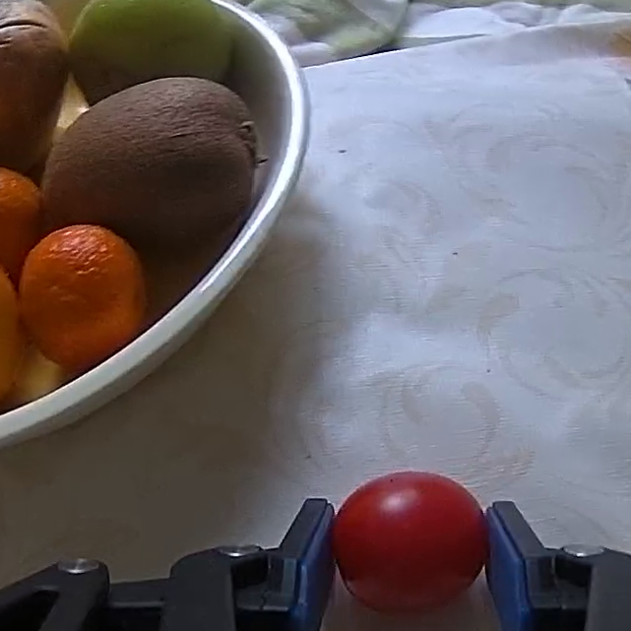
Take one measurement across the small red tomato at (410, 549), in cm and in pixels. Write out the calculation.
Actual span: about 2.6 cm
Edge pixels: (406, 470), (414, 611)
Apparent span = sqrt((414 - 406)^2 + (611 - 470)^2) = 141 px
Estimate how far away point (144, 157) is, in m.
0.174
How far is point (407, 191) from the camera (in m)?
0.223
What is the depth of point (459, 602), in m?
0.156
